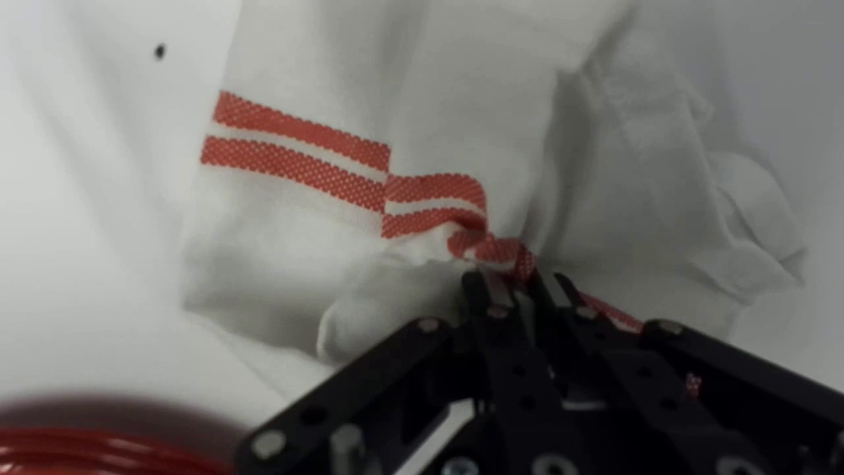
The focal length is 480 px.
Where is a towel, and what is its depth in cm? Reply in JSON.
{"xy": [446, 137], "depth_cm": 14.6}
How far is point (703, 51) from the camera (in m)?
0.149
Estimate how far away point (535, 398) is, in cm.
9.0
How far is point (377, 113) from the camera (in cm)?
14.6
